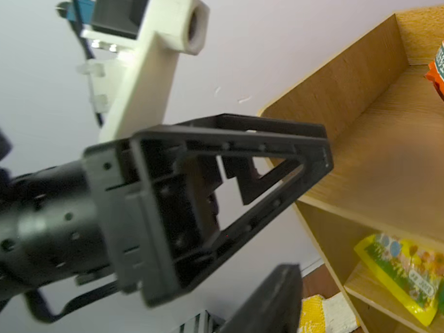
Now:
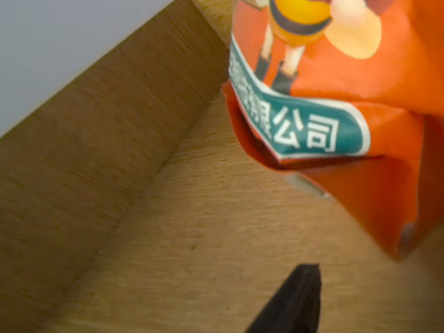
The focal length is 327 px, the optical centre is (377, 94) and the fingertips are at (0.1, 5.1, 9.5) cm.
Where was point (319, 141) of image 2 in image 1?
out of view
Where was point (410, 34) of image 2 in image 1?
out of view
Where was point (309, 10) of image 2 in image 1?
out of view
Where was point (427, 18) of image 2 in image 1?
out of view
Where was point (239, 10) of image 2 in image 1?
out of view
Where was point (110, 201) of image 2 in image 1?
[338, 122]
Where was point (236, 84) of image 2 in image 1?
out of view
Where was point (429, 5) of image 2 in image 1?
out of view
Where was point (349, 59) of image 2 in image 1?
out of view
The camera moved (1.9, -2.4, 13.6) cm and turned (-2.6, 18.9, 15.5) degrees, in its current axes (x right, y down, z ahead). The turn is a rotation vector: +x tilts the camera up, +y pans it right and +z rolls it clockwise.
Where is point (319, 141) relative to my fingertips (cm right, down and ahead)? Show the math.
Match in image 1: out of view, so can't triangulate
Depth by eye ~ 10.2 cm
Right of the camera = (x - centre x) * depth / focal length = (319 - 377) * 10.2 / 327 = -1.8 cm
Down from the camera = (y - centre y) * depth / focal length = (141 - 94) * 10.2 / 327 = 1.5 cm
Offset = (right, down, depth) - fingertips = (-1.8, 1.5, 10.2) - (0.1, 5.1, 9.5) = (-1.9, -3.6, 0.7) cm
Between the fingers? no
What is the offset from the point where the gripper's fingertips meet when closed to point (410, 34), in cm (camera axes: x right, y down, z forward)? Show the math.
Match in image 1: out of view, so can't triangulate
Depth by eye ~ 9.1 cm
Right of the camera = (x - centre x) * depth / focal length = (410 - 377) * 9.1 / 327 = 0.9 cm
Down from the camera = (y - centre y) * depth / focal length = (34 - 94) * 9.1 / 327 = -1.7 cm
Offset = (right, down, depth) - fingertips = (0.9, -1.7, 9.1) - (0.1, 5.1, 9.5) = (0.8, -6.8, -0.4) cm
Between the fingers? no
